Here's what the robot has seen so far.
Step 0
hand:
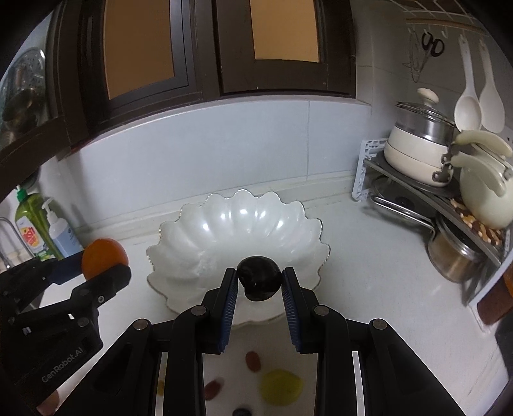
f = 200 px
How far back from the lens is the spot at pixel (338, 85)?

approximately 39.6 cm

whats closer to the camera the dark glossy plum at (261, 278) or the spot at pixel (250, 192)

the dark glossy plum at (261, 278)

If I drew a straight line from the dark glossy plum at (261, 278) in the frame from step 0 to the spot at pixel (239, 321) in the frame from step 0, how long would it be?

approximately 12.4 cm

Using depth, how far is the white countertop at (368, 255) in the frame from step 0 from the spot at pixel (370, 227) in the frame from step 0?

approximately 9.1 cm

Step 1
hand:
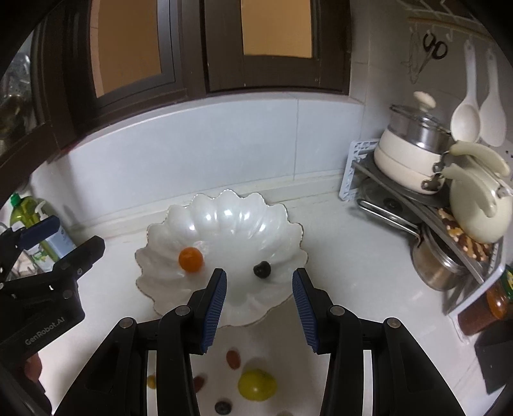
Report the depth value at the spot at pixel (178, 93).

approximately 36.8 cm

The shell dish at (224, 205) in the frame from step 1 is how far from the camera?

approximately 40.5 cm

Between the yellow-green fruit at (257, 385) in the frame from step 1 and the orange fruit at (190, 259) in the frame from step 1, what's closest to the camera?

the yellow-green fruit

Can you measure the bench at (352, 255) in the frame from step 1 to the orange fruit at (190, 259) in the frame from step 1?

approximately 30.6 cm

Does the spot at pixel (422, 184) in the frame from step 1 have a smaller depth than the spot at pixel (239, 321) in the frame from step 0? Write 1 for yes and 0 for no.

0

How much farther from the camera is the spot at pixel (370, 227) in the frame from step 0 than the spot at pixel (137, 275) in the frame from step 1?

6.2 cm

